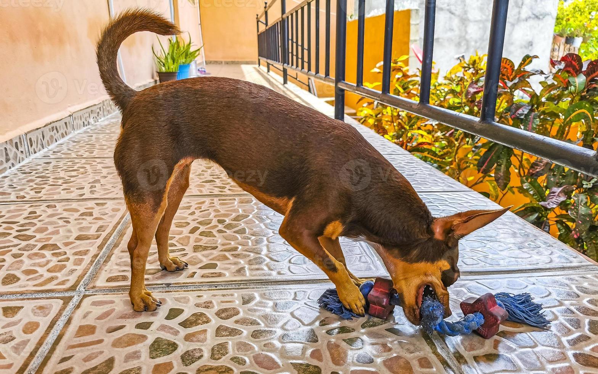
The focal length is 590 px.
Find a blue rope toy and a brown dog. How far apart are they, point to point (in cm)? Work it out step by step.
Blue rope toy: pixel (461, 326), depth ≈ 66.4 cm
Brown dog: pixel (286, 171), depth ≈ 72.5 cm
Gap across the image ≈ 26.4 cm
Depth gap = 72.5 - 66.4 = 6.1 cm
Straight-line distance = sqrt(gap across the image^2 + depth gap^2) = sqrt(26.4^2 + 6.1^2) = 27.1 cm
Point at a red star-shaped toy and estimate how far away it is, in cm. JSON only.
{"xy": [487, 313], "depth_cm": 66.3}
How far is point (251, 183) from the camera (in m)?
0.75
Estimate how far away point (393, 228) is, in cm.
69.9
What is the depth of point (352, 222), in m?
0.71
